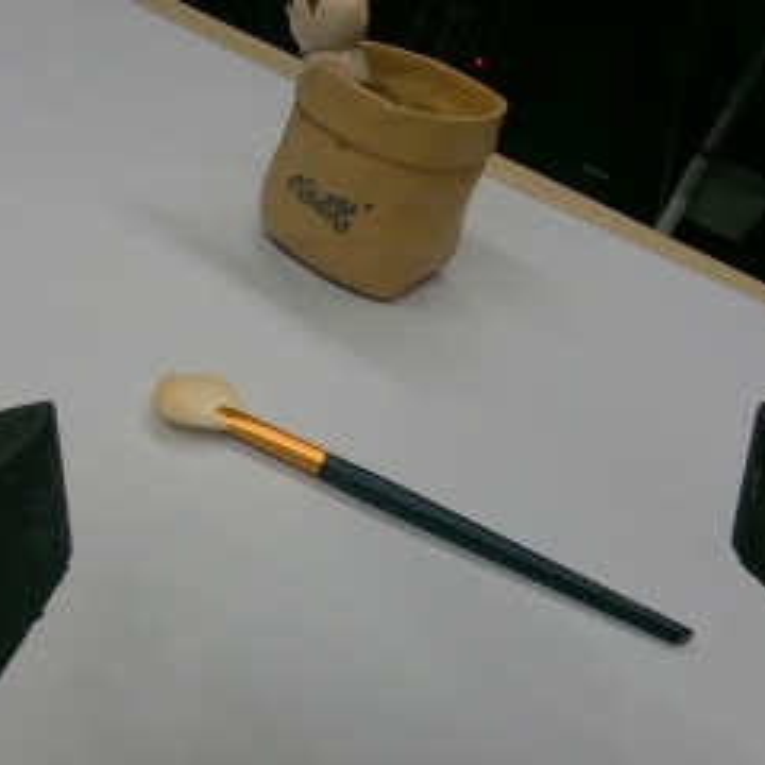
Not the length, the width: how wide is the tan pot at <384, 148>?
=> 74 millimetres.
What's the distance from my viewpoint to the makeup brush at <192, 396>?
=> 202 millimetres.
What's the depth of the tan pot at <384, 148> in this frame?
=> 239 millimetres.
